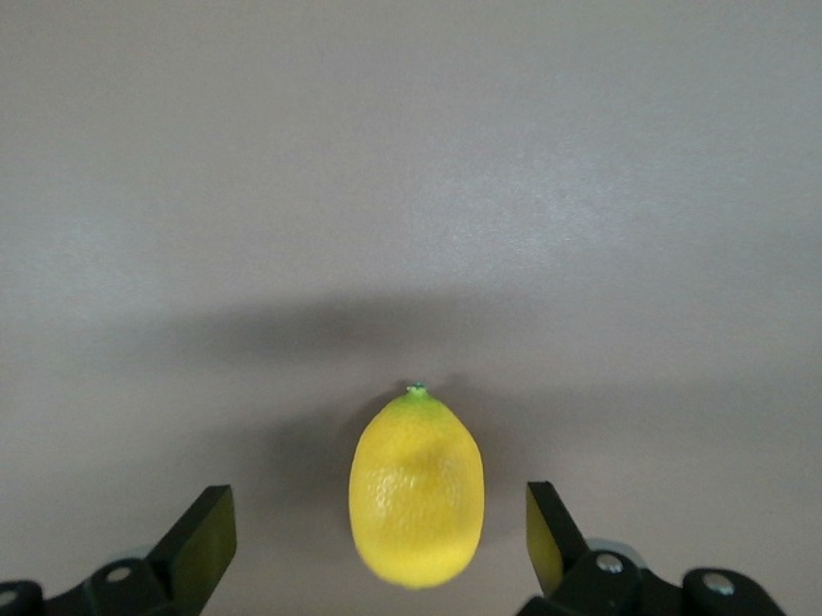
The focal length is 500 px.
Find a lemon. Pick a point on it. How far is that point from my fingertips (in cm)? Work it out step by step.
Where the fingertips would meet: pixel (381, 490), depth ≈ 16.4 cm
Lemon: pixel (416, 488), depth ≈ 20.0 cm
Forward = object depth - fingertip depth = 20.0 - 16.4 = 3.6 cm
Right of the fingertips ≈ 1.2 cm
Down from the fingertips ≈ 1.2 cm
Total distance = √(forward² + right² + down²) = √(3.6² + 1.2² + 1.2²) = 4.0 cm
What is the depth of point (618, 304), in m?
0.245
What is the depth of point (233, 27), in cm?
24.4
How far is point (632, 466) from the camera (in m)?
0.253
